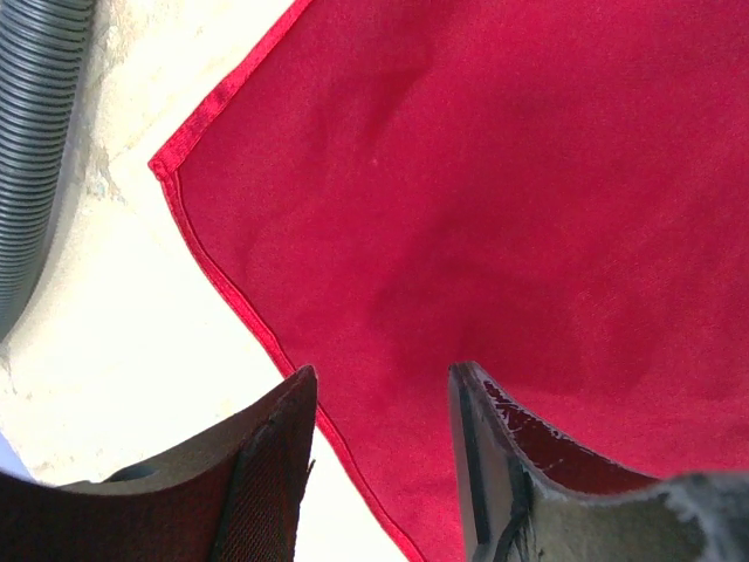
Input: The cloth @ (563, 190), left of the hand or right of it? Answer in a sentence.
Output: Measured against the claw, the cloth lies right.
Input: Distance from the jaw tips to the cloth along the approach axis, in inches? No need to be exact. Answer in a sentence.
Output: Counting only the direction the gripper points, the cloth is ahead of the jaw tips by 1 inch.
Input: The black ribbed hose is how far from the camera, in inches? No need to be exact. Answer in a sentence.
Output: The distance from the camera to the black ribbed hose is 6 inches.
Input: How far across, left or right, is the black ribbed hose from the jaws, in inches? No need to be exact. Answer in a sentence.
Output: Measured left/right from the fingertips, the black ribbed hose sits 5 inches left.
